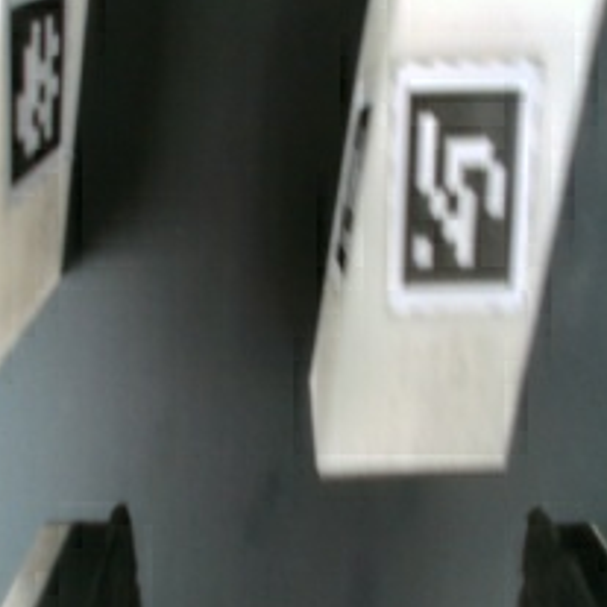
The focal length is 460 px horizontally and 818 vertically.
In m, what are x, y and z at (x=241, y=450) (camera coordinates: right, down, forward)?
(-0.016, 0.022, 0.122)

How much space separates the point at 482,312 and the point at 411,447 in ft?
0.07

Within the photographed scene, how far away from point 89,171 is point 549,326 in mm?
118

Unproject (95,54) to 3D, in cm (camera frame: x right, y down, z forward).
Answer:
(-4.9, -3.3, 11.0)

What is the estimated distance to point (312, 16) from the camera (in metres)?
0.11

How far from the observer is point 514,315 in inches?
3.60

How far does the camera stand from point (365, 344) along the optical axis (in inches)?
3.59

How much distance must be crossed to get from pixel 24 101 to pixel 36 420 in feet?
0.17

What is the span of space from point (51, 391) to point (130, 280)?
1.07 inches

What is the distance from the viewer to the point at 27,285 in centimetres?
10.0

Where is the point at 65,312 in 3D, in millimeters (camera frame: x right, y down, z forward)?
(-60, 1, 117)

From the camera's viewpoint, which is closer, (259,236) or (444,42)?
(444,42)

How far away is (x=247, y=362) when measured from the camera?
120 millimetres

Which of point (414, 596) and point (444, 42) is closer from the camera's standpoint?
point (444, 42)

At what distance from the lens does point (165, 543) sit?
0.12 meters

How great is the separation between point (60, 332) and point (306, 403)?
0.06m

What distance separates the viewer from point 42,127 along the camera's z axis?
9.8 cm

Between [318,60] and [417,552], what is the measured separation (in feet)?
0.26

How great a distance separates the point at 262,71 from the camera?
0.11 metres

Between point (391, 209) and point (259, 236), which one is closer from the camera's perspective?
point (391, 209)

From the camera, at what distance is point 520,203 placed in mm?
89
